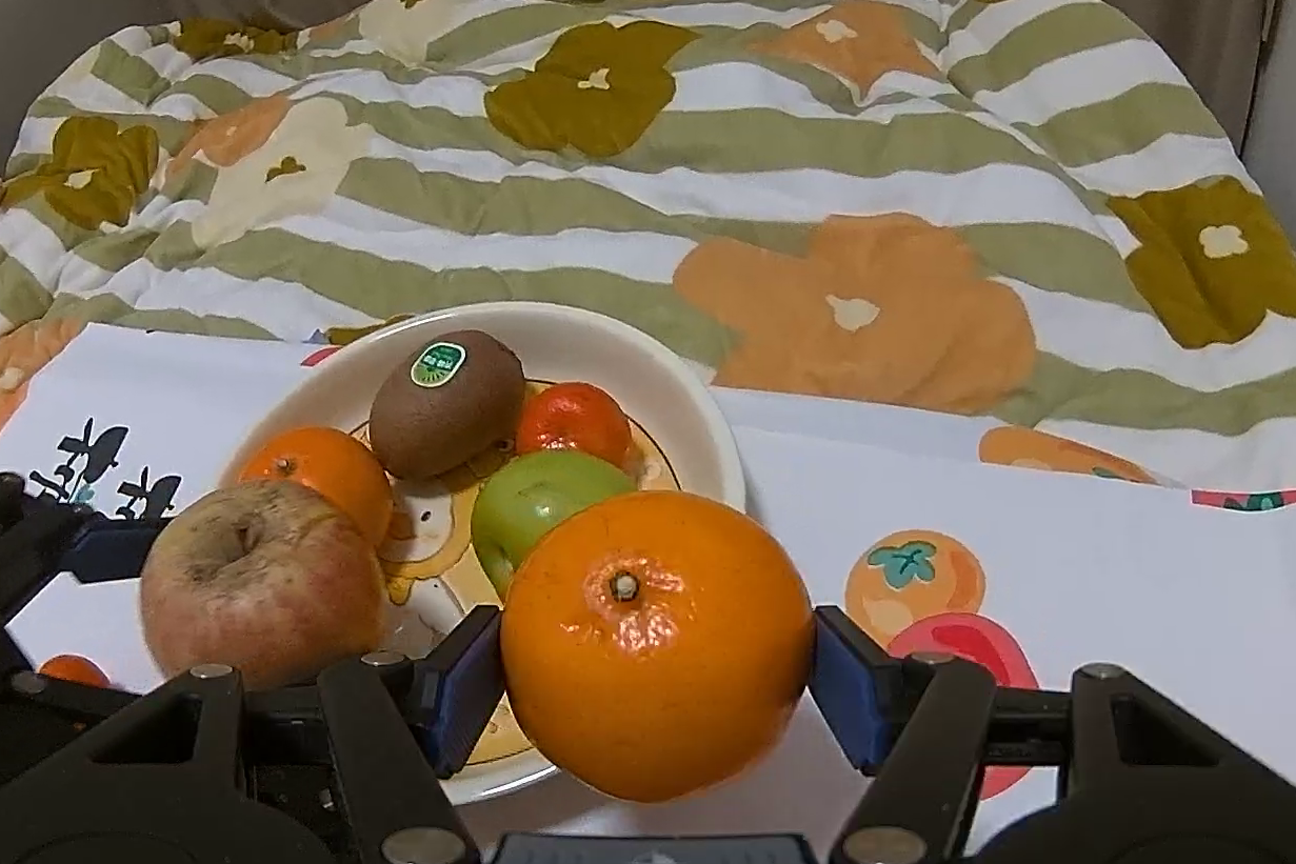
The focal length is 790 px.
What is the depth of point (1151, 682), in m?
0.204
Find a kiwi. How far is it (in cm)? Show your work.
Pixel: (449, 402)
Edges: (415, 351), (473, 455)
Span in the image = √((473 - 415)² + (455 - 351)²) = 119 px
True span ≈ 4.4 cm
Depth = focal length × true span / span in the image = 790 × 4.4 / 119 = 29.2 cm
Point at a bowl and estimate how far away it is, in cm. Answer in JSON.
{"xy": [682, 436], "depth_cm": 26.7}
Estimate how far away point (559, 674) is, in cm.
11.4
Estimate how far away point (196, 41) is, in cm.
113.9
